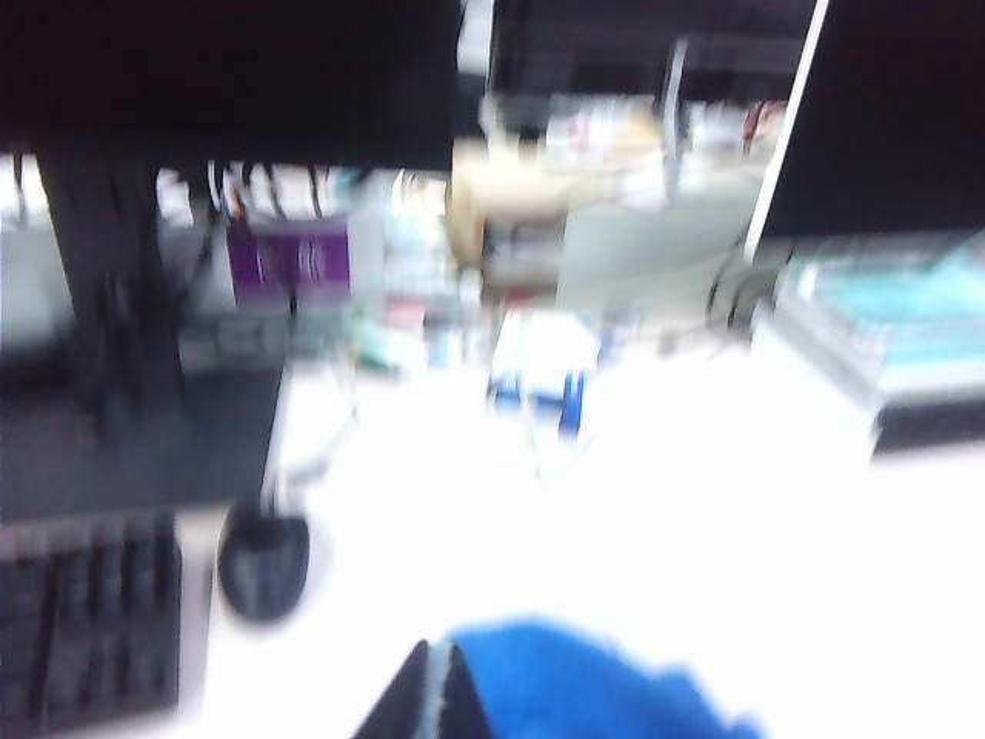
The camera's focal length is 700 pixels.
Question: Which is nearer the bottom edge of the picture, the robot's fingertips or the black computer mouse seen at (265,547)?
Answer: the robot's fingertips

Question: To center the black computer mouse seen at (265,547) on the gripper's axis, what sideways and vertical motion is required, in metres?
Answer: 0.161 left; 0.264 down

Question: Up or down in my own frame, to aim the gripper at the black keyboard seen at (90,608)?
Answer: down

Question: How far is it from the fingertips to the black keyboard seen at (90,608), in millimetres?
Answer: 436

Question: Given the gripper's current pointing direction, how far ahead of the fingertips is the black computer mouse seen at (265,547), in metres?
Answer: 0.301

